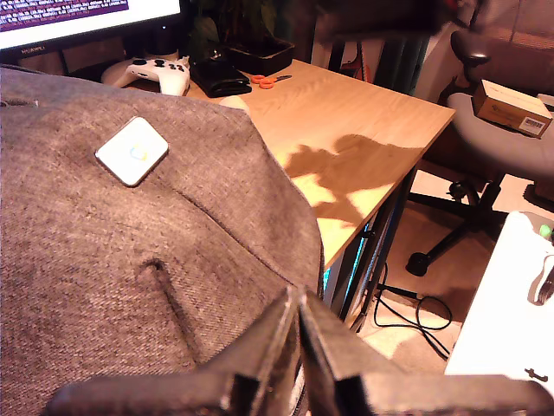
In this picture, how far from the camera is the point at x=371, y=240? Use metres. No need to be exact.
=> I'd estimate 0.77 metres.
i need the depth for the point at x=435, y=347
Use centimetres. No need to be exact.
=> The point at x=435, y=347 sits about 122 centimetres away.
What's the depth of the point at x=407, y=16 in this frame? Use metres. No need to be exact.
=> About 0.28 metres.
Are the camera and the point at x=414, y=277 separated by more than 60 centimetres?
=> Yes
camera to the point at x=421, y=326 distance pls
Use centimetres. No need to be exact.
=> Depth: 128 centimetres.
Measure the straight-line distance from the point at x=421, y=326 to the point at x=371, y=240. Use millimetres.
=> It comes to 655 millimetres.
